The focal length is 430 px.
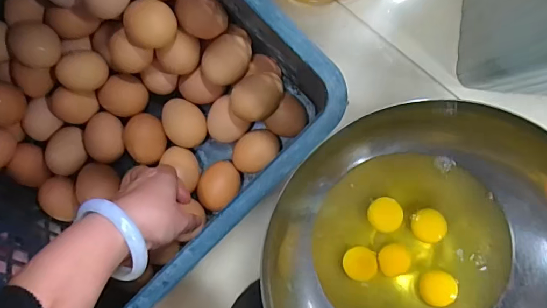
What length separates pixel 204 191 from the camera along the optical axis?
0.444 meters

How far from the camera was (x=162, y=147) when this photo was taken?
45.7 centimetres

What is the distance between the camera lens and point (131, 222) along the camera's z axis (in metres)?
0.301

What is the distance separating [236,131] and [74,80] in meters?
0.168

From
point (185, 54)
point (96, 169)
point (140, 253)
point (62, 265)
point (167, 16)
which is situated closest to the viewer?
point (62, 265)

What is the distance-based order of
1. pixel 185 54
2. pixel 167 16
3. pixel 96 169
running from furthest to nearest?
pixel 96 169, pixel 185 54, pixel 167 16

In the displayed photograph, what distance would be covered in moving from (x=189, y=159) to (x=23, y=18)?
0.211m

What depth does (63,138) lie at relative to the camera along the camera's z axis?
0.458 m

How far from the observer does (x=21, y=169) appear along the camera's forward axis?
1.474 feet

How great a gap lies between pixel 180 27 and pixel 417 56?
255 millimetres

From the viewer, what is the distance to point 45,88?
1.448 ft

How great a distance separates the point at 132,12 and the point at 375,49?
253mm

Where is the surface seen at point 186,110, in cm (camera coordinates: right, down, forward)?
(-9.1, -4.5, 44.5)

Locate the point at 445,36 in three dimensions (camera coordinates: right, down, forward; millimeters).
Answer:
(184, -125, 467)

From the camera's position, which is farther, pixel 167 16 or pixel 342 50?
pixel 342 50

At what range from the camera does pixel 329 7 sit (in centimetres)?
48.2

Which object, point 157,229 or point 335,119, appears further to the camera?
point 157,229

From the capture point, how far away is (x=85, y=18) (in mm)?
424

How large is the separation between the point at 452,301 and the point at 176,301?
0.960ft

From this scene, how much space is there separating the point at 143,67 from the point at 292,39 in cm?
19.0

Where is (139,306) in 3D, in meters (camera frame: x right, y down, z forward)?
(-0.095, 0.108, 0.306)

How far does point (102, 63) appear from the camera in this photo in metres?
0.433

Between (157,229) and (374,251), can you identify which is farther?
(374,251)
